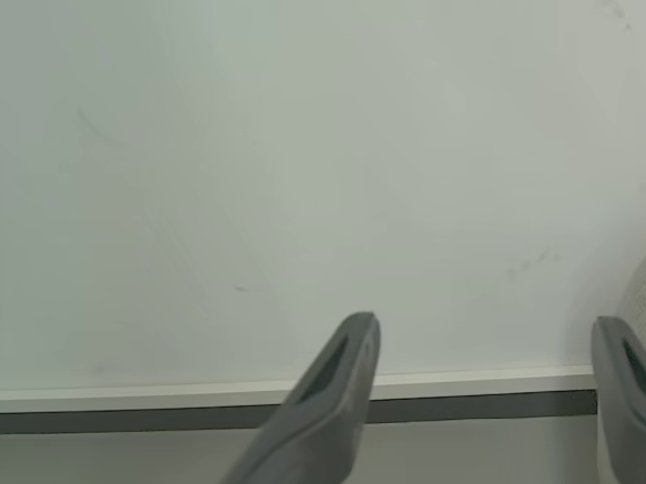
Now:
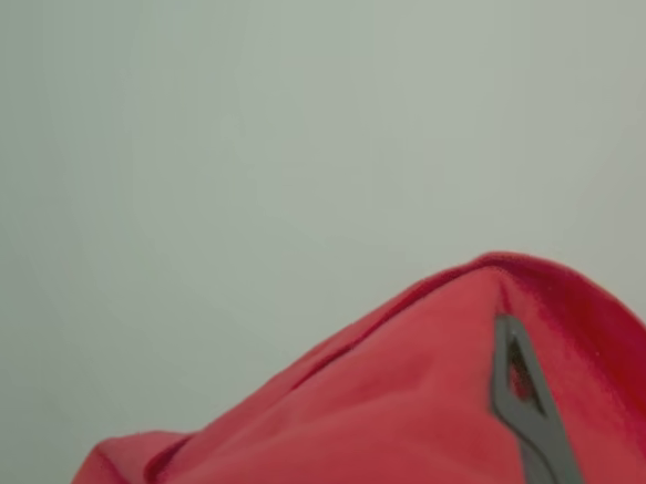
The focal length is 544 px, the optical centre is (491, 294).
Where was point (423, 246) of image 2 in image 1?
out of view
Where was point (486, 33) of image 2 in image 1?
out of view
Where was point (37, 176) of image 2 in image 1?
out of view
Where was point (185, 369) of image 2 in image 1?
[232, 44]
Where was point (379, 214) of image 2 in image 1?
out of view
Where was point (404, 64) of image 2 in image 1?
out of view
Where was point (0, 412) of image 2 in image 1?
out of view
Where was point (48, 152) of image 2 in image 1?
out of view
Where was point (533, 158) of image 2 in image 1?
out of view
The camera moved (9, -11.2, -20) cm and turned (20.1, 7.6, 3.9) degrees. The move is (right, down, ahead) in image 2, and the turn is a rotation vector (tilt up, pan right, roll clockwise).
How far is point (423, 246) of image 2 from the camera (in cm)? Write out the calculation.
Same point in image 1: out of view, so can't triangulate
Estimated depth ≈ 61.5 cm
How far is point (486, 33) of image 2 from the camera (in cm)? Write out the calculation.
Same point in image 1: out of view, so can't triangulate
Estimated depth ≈ 56.6 cm
